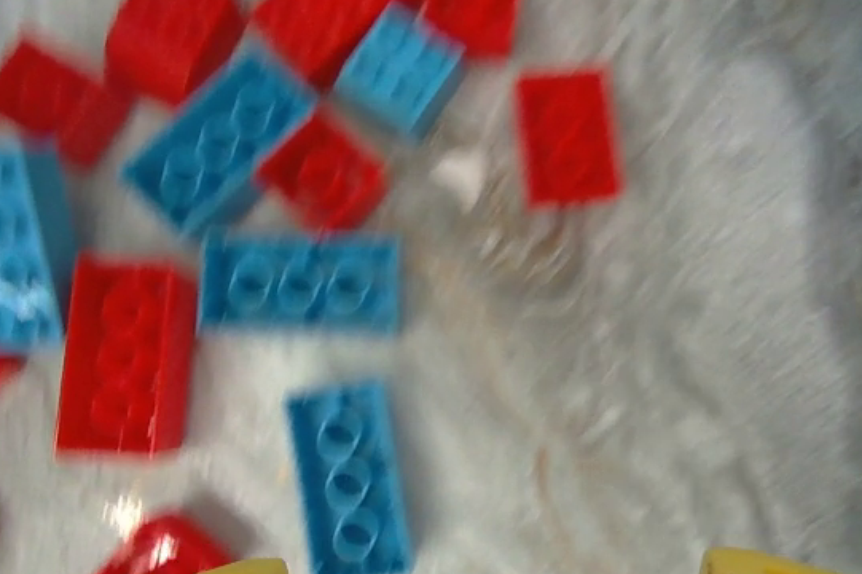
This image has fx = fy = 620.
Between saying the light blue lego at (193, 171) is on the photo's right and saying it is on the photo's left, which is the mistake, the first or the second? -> the first
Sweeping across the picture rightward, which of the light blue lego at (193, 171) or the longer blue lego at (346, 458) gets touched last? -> the longer blue lego
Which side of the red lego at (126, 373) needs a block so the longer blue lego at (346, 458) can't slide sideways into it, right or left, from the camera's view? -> right
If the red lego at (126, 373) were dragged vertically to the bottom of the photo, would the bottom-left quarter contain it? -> yes
